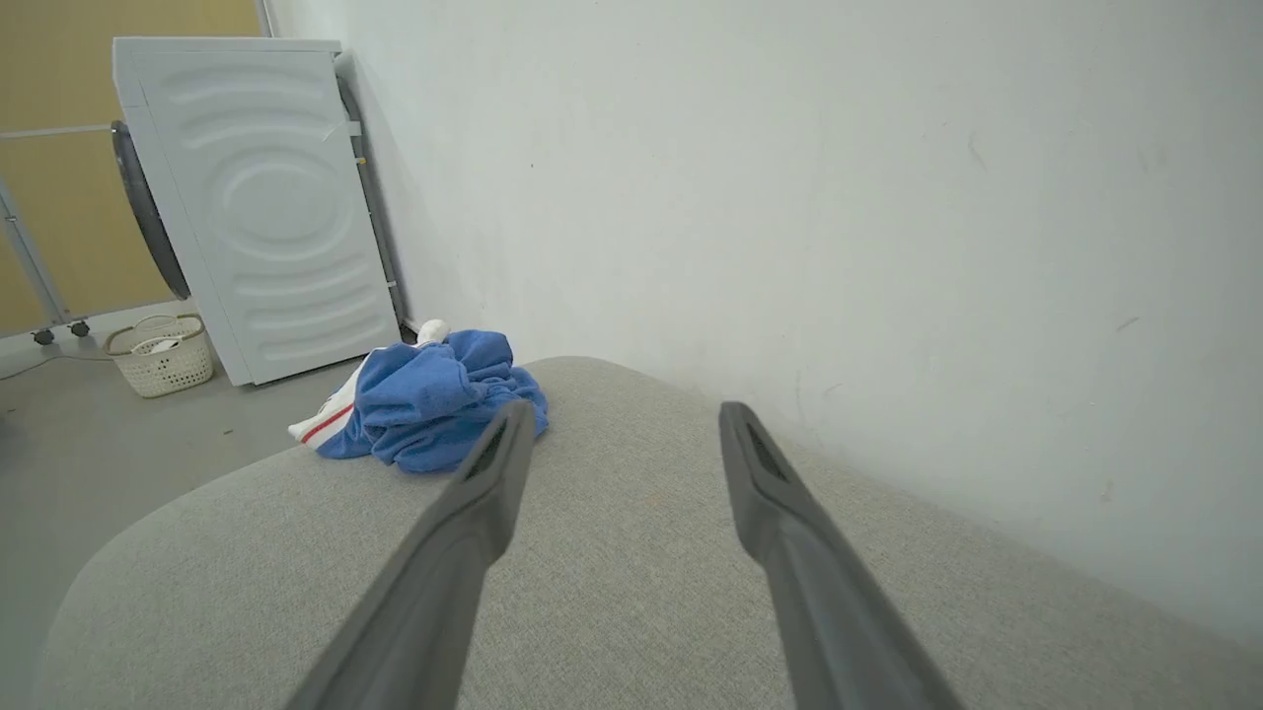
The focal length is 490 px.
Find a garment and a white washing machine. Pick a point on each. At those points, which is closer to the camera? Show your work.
Garment: pixel (427, 390), depth ≈ 33.5 cm
White washing machine: pixel (260, 240), depth ≈ 127.1 cm
Depths: 33.5 < 127.1
Closer to the camera: garment
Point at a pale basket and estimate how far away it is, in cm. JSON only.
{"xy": [160, 373], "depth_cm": 134.8}
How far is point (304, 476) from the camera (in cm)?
39.9
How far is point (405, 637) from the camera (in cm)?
6.2
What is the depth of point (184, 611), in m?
0.28
